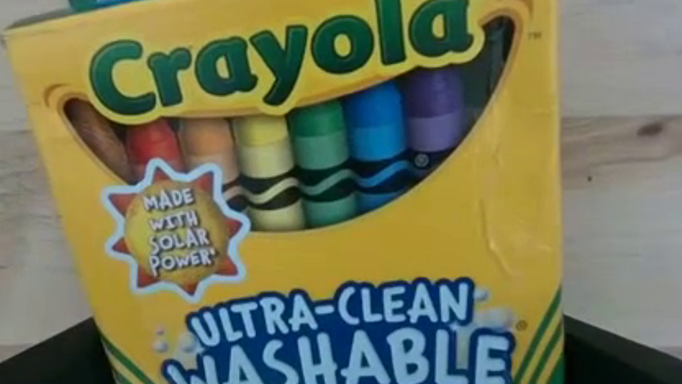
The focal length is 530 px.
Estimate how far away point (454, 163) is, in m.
0.073
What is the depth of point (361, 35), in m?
0.069
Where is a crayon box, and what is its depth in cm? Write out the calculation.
Pixel: (295, 114)
Edges: (67, 240), (560, 229)
Size in pixels = √((560 - 67)² + (240 - 229)²) = 493 px
True size ≈ 7.2 cm
Distance from the camera = focal length × true size / size in pixels = 530 × 7.2 / 493 = 7.7 cm
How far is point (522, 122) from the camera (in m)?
0.071
